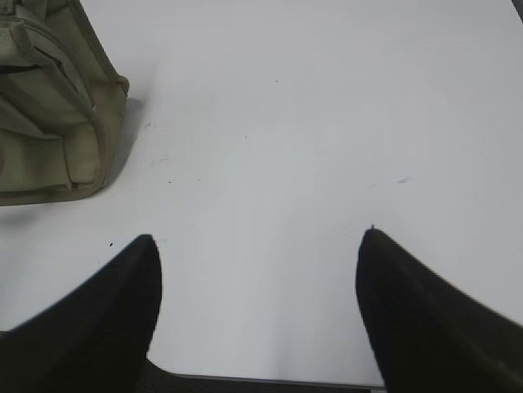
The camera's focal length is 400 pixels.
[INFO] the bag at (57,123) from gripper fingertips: 34.1 cm
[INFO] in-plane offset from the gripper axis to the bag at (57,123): 18.8 cm left / 3.6 cm down
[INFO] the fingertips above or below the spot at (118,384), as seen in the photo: above
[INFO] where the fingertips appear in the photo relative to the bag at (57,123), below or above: below
